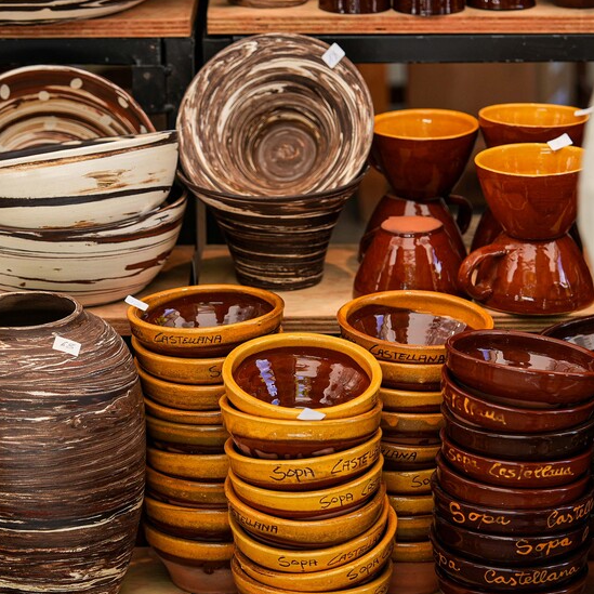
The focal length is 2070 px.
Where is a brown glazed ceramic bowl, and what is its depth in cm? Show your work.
Location: (509, 544)
Edge pixels: (437, 542), (581, 544)
Span in pixels = √((581 − 437)² + (544 − 542)²) = 144 px
Physical span ≈ 12.3 cm
Distance = focal length × physical span / span in pixels = 2070 × 12.3 / 144 = 176.8 cm
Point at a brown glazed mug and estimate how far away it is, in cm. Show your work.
Location: (409, 258)
Edge pixels: (357, 271), (451, 249)
Span in pixels = √((451 − 357)² + (271 − 249)²) = 97 px
Physical span ≈ 9.3 cm
Distance = focal length × physical span / span in pixels = 2070 × 9.3 / 97 = 198.5 cm
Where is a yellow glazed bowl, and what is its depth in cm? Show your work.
Location: (302, 375)
Edge pixels: (222, 373), (381, 380)
Span in pixels = √((381 − 222)² + (380 − 373)²) = 159 px
Physical span ≈ 14.0 cm
Distance = focal length × physical span / span in pixels = 2070 × 14.0 / 159 = 182.3 cm
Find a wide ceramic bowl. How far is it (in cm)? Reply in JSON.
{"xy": [58, 251], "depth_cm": 192.4}
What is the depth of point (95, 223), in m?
1.93
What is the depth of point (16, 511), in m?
1.74
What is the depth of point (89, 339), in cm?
174.5
